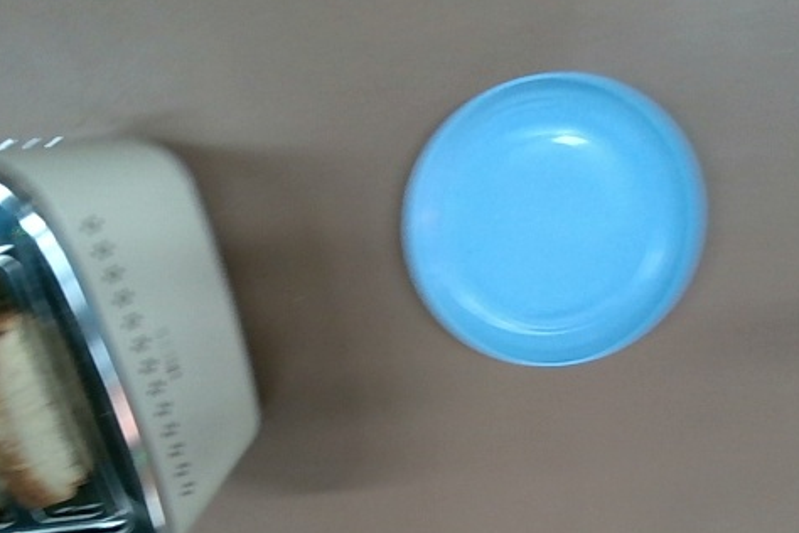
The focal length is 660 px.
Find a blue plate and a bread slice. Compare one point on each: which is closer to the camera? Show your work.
Blue plate: at (553, 215), depth ≈ 45.7 cm
Bread slice: at (22, 427), depth ≈ 30.5 cm
Depths: 30.5 < 45.7
Closer to the camera: bread slice
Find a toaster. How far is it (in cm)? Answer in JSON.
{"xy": [66, 248], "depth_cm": 31.1}
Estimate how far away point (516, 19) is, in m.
0.42
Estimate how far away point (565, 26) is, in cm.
41.9
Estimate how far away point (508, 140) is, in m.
0.44
